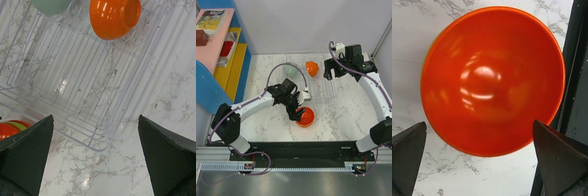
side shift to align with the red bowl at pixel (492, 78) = right 1.3 cm
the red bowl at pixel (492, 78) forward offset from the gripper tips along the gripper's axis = 5.6 cm
